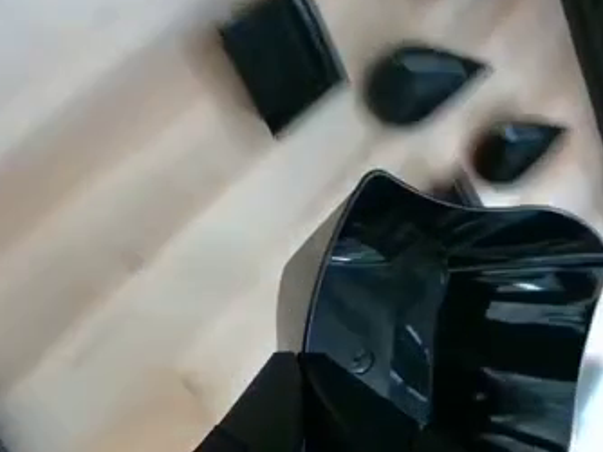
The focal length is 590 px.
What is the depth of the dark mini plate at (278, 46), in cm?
28.3
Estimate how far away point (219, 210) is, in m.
0.29
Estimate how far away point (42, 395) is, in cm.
24.9
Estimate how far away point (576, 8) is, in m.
0.45
